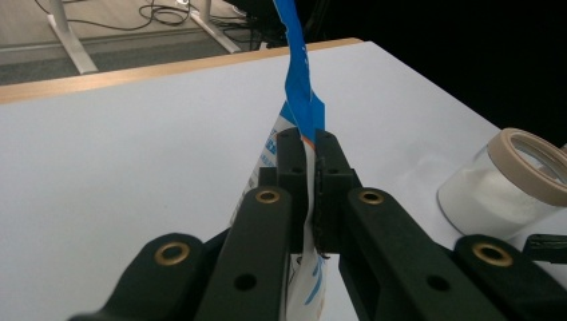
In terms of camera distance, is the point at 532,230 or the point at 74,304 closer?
the point at 74,304

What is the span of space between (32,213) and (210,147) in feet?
0.455

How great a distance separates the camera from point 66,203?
20.4 centimetres

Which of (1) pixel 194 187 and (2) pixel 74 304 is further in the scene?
(1) pixel 194 187

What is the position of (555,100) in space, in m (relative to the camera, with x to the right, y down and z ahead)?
(0.840, -0.183, 0.890)

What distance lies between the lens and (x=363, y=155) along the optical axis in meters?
0.335

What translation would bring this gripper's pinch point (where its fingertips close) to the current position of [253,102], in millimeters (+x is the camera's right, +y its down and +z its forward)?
(-40, -64, 237)

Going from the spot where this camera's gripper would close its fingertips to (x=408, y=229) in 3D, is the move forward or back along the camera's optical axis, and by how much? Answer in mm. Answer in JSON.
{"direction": "back", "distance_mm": 42}

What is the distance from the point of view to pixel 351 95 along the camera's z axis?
1.380 feet

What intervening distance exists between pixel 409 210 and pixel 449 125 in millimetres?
223

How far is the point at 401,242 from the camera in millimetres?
62

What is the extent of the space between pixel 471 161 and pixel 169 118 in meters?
0.306

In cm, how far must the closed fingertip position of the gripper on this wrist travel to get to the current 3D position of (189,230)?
14.4

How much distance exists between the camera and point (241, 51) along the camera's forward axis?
1760mm

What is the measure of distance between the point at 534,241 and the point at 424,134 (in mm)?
195

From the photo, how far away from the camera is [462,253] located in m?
0.062

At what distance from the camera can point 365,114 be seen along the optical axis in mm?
398

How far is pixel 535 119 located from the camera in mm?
934

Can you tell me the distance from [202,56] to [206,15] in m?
0.394

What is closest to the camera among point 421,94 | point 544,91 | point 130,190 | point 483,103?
point 130,190

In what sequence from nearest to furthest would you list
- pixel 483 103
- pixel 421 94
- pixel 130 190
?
pixel 130 190, pixel 421 94, pixel 483 103

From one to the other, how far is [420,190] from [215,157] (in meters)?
0.225

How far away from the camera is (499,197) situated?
0.847ft

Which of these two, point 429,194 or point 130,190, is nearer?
point 130,190

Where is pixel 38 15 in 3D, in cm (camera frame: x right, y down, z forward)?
(-120.4, -71.2, 141.6)

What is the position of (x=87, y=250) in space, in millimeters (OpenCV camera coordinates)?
(-128, 59, 188)

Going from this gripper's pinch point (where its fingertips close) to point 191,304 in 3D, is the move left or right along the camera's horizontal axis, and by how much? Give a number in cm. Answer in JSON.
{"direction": "left", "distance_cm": 2.2}
